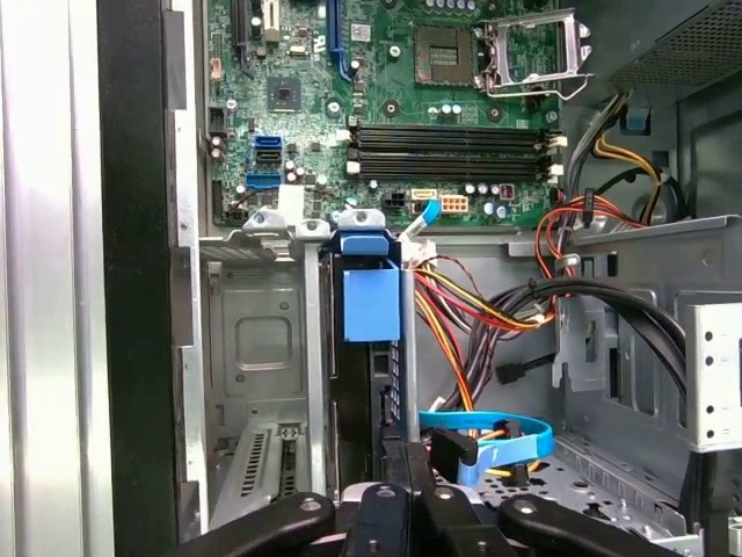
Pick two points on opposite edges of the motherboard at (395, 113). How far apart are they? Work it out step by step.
Actual span ≈ 24.0 cm
Opposite edges: (208, 113), (558, 113)
Apparent span = 558 - 208 = 350 px
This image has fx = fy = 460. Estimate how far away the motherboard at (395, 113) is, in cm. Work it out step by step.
Distance from the camera = focal length * actual span / apparent span = 460 * 24.0 / 350 = 31.5 cm
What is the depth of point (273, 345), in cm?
31.4
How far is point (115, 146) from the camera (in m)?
0.14
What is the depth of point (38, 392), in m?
0.30
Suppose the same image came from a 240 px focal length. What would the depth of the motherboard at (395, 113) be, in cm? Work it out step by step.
Distance from the camera = focal length * actual span / apparent span = 240 * 24.0 / 350 = 16.5 cm
